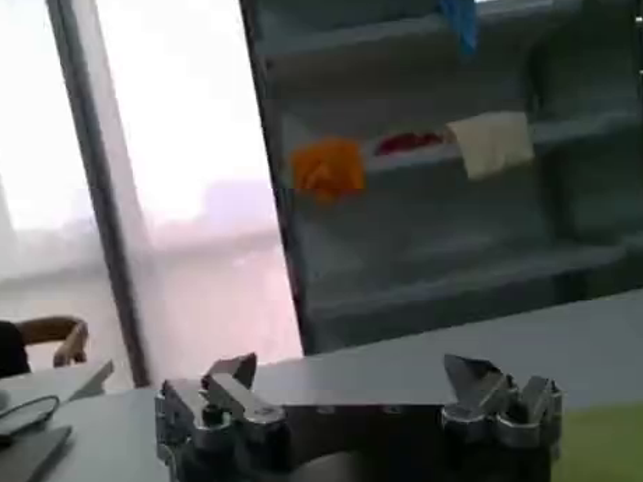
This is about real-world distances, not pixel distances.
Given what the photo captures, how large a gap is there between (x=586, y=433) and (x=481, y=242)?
1.313 meters

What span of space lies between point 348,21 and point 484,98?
53.7 centimetres

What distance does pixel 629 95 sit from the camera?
1.557m

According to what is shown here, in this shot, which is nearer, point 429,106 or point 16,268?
point 429,106

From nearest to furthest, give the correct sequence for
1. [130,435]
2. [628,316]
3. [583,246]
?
1. [130,435]
2. [628,316]
3. [583,246]

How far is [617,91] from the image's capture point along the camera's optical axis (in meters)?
1.557

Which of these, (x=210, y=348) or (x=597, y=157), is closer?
(x=597, y=157)

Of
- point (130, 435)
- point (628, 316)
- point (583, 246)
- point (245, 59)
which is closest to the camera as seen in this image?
point (130, 435)

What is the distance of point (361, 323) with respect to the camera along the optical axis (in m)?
1.616

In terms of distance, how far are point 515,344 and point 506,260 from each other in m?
0.832

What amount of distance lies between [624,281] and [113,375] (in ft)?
6.152

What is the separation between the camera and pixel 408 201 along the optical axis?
5.276 ft

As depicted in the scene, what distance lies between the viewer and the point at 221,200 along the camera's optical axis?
5.862 feet

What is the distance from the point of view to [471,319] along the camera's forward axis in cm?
163.3

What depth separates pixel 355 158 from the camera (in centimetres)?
121.5

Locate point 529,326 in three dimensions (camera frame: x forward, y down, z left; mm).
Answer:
(645, 120, -293)

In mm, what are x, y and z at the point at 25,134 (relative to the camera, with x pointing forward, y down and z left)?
(1785, -411, 1145)

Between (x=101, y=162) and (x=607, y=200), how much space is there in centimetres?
183.9

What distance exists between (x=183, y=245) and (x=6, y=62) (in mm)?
961

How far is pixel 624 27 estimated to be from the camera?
1476 millimetres

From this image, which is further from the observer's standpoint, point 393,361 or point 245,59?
point 245,59

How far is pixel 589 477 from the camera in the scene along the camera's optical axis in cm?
32.9

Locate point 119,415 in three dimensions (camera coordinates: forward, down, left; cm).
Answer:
(59.6, 22.8, 26.4)
